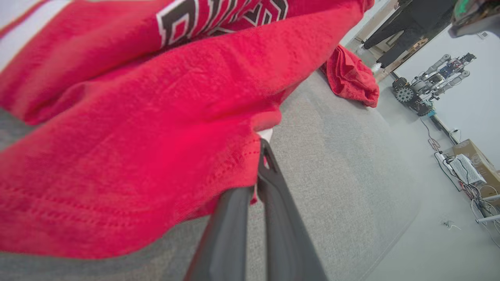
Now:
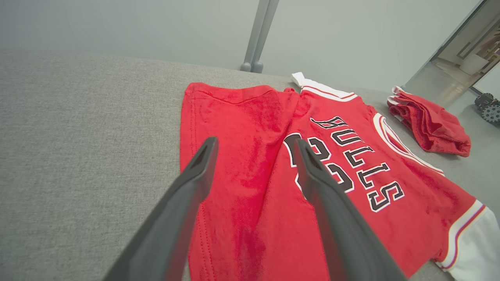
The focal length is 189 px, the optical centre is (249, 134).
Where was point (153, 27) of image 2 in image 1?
out of view
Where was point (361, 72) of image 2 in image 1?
hidden
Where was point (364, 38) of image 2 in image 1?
out of view
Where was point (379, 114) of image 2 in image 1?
hidden
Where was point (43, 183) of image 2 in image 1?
out of view
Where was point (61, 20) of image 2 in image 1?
out of view
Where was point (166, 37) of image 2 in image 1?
out of view
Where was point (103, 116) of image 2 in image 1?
out of view
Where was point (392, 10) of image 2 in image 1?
out of view
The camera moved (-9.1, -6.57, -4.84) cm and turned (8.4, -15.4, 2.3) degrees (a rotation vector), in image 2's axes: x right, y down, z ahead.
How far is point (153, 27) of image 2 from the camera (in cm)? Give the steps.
Match in image 1: out of view, so can't triangulate
Depth: about 50.8 cm
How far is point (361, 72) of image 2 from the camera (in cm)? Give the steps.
Match in image 1: hidden, so can't triangulate
Depth: about 88.6 cm
